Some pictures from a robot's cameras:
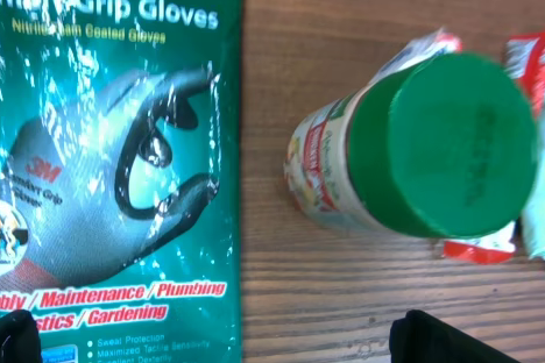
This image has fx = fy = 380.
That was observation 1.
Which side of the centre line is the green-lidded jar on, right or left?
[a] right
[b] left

a

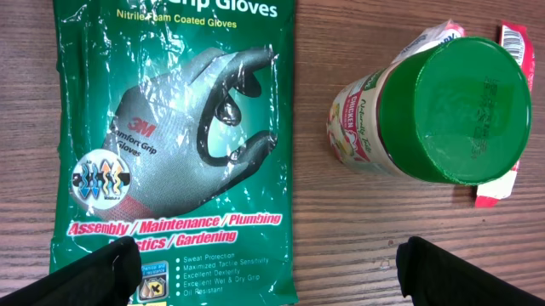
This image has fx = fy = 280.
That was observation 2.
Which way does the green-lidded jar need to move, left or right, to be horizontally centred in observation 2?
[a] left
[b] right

a

